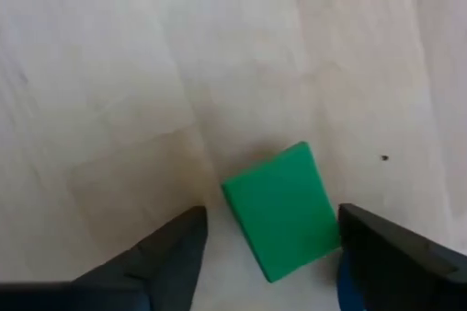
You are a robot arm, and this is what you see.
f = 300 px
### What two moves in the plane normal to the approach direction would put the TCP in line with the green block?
1 mm right, 17 mm up

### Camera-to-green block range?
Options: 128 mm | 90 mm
90 mm

